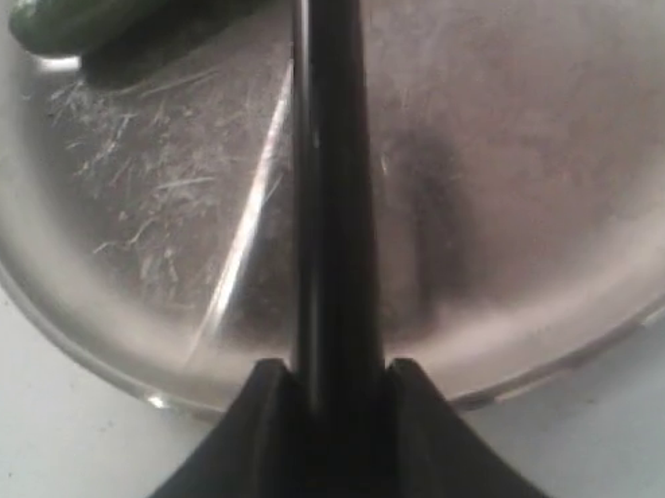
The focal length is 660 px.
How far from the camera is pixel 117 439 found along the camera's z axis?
174 mm

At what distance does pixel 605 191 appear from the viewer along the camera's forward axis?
14.6 centimetres

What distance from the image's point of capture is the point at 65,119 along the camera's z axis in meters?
0.196

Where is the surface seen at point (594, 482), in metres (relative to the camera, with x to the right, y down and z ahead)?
(0.053, 0.047, 0.137)

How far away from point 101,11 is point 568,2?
12.5 centimetres

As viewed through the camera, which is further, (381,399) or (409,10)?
(409,10)

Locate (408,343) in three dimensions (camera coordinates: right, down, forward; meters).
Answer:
(0.017, 0.022, 0.152)

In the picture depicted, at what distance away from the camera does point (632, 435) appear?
137 mm

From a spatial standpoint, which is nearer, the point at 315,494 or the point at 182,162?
the point at 315,494

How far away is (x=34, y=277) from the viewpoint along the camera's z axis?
0.584 feet

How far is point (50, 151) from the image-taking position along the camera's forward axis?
0.631ft

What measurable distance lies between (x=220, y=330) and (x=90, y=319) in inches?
1.37

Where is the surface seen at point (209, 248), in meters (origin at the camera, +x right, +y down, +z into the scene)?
(-0.032, 0.000, 0.172)

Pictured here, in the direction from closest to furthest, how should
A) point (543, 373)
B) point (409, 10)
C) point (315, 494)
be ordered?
1. point (315, 494)
2. point (543, 373)
3. point (409, 10)

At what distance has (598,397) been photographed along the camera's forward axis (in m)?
0.140

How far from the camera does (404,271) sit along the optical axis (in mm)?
157

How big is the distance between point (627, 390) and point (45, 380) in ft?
0.489

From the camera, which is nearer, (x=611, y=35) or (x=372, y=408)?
(x=372, y=408)

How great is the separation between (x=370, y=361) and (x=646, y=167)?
0.080m

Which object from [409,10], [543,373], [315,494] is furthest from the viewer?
[409,10]

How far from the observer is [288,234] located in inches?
6.58

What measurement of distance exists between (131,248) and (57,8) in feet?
0.234

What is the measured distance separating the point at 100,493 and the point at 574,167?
0.141 metres
